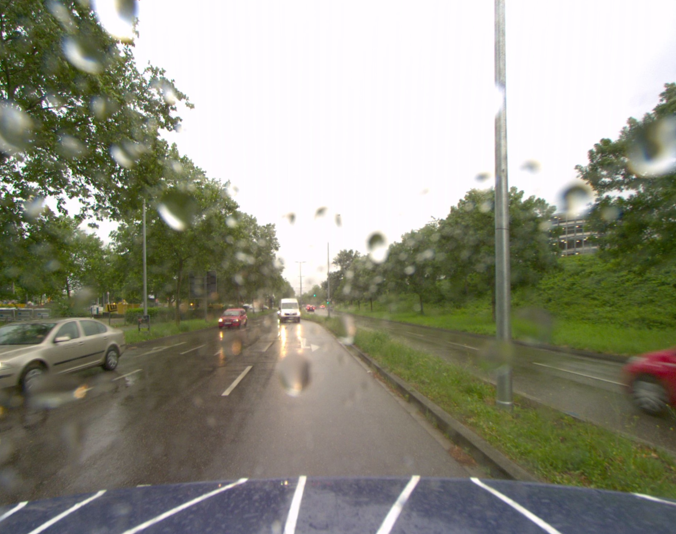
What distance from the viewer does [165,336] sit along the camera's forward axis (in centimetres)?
1718

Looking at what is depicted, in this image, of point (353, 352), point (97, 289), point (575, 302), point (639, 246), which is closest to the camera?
point (353, 352)

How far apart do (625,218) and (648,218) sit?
0.99 m

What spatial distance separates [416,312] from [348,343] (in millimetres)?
37288

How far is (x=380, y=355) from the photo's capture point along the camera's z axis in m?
8.93

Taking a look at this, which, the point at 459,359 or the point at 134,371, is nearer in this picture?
the point at 134,371

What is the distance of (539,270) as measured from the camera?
25.9 m

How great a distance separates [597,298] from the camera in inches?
973

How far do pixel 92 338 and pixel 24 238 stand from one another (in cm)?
811

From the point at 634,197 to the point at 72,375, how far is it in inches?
639

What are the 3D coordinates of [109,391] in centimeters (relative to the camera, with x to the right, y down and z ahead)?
(-486, 260, 633)

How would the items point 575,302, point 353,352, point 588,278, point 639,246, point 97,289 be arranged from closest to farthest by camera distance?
point 353,352
point 639,246
point 575,302
point 588,278
point 97,289

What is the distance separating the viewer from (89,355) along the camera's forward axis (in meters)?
7.16

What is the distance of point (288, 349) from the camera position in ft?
40.9

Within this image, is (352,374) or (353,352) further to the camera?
(353,352)

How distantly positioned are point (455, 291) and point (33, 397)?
161 ft

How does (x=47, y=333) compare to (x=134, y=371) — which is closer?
(x=47, y=333)

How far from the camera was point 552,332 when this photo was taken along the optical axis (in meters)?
17.0

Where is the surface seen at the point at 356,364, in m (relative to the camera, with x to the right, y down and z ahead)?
(0.46, 2.75, 9.29)

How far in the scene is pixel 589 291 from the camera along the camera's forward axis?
2563cm

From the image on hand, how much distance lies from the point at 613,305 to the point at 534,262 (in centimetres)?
505

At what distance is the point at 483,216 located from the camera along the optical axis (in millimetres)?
24590

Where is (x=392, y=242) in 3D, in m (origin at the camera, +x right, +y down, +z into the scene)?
(6.24, -2.71, 42.12)
